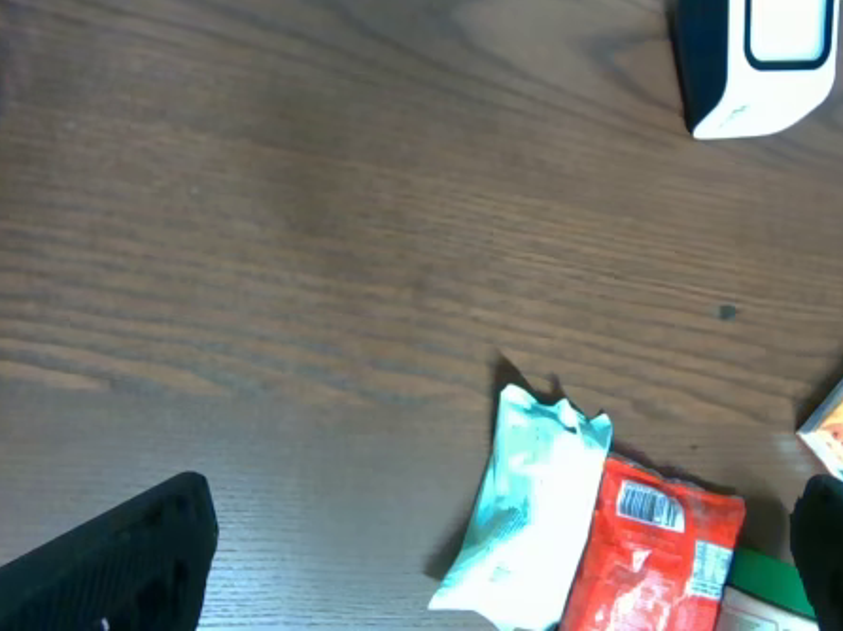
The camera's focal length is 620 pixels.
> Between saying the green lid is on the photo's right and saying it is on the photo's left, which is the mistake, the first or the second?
The second
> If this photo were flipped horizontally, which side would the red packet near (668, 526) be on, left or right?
Left
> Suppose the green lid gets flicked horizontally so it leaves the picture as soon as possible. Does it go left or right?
Right
